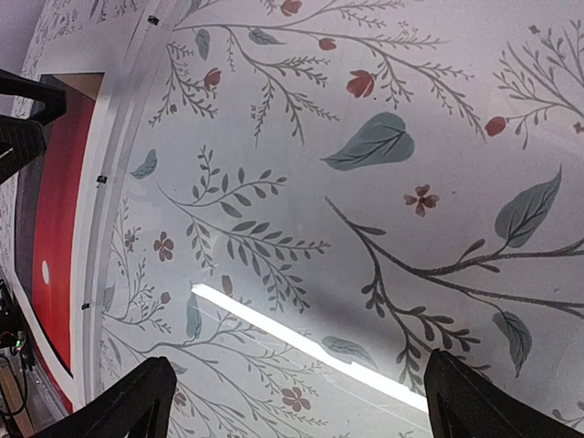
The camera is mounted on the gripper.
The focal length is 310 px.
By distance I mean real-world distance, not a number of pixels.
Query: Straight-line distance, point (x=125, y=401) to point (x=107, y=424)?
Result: 11mm
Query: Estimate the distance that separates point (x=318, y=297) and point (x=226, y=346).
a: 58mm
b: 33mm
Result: a
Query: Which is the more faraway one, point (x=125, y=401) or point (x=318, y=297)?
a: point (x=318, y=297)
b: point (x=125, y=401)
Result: a
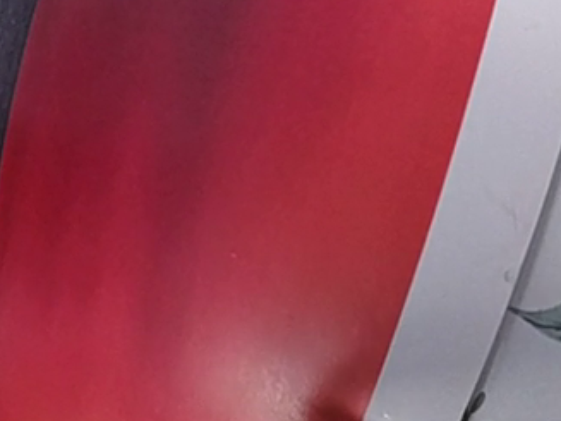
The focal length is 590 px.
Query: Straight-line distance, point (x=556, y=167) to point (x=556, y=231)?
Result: 10mm
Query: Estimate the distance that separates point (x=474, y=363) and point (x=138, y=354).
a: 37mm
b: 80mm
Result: b
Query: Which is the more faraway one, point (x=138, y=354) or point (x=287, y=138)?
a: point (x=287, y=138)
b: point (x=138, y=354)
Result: b
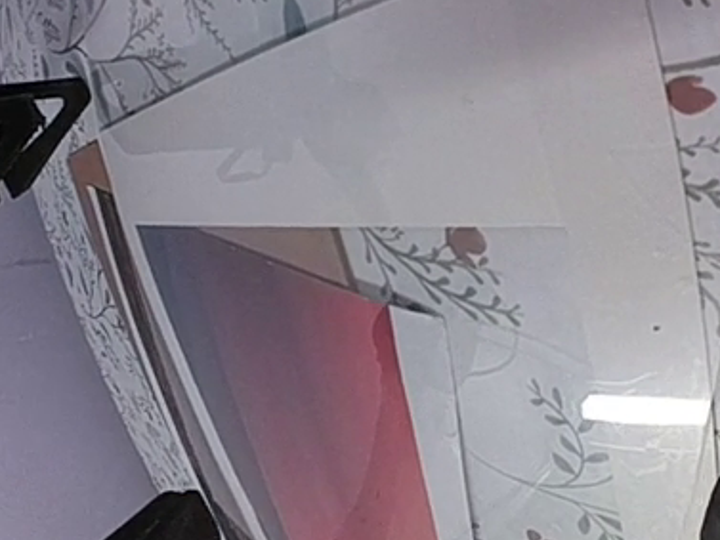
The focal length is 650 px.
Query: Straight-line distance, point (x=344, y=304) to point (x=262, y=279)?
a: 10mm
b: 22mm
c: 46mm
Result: c
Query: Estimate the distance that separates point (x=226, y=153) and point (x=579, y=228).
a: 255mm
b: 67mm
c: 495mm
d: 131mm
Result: d
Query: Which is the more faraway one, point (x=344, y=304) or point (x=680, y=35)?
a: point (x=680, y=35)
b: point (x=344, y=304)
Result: b
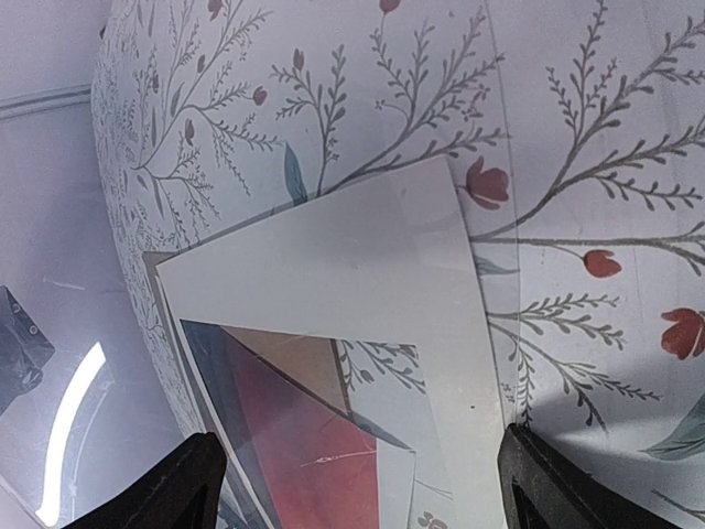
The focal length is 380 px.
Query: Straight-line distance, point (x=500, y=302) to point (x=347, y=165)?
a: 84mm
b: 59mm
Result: b
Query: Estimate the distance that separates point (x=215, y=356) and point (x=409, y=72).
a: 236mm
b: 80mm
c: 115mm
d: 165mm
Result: a
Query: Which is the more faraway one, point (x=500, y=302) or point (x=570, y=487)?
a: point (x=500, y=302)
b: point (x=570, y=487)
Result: a
